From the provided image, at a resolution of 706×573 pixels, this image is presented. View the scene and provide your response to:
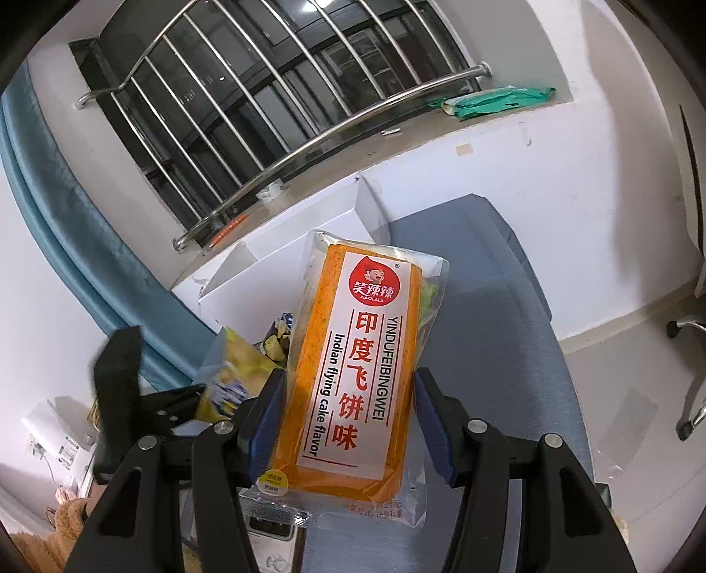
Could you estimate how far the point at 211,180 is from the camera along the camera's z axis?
958 millimetres

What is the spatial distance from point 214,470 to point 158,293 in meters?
0.85

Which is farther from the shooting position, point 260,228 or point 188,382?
point 188,382

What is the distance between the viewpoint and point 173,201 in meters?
0.89

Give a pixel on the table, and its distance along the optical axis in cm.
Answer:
[486,330], 23.1 cm

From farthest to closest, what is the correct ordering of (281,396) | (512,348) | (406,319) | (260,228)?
(260,228)
(512,348)
(406,319)
(281,396)

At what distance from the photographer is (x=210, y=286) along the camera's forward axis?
0.42 meters

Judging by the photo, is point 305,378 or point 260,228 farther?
point 260,228

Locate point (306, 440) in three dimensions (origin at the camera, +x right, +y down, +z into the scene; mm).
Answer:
(-16, 53, 95)

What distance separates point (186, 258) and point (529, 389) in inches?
42.79

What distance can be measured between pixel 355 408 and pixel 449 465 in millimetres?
48

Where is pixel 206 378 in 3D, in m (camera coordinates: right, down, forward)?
(-0.266, 0.142, 0.444)

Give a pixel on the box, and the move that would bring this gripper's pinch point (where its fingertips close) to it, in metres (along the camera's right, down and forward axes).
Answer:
(282,264), offset (-0.085, -0.085, 0.205)

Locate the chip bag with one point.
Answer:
[234, 370]

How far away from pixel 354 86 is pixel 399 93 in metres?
0.16

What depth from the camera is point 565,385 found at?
0.15 m

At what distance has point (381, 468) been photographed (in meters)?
0.09

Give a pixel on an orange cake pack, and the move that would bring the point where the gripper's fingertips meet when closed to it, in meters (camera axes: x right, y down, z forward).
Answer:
(353, 361), offset (0.001, -0.012, -0.017)

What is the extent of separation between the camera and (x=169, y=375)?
733 millimetres

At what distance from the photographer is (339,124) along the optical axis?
0.74 m

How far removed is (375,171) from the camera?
1.462 ft
